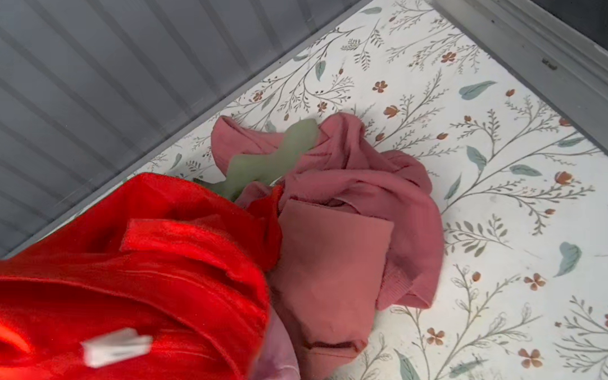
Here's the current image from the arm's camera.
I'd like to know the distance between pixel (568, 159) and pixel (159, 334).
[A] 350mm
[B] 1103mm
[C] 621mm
A
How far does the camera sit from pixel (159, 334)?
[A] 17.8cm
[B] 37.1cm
A
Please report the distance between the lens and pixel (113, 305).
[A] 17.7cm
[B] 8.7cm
A
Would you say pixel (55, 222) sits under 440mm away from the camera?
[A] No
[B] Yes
A
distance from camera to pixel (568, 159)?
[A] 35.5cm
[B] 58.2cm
A
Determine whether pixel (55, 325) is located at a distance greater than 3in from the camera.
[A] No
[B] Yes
B
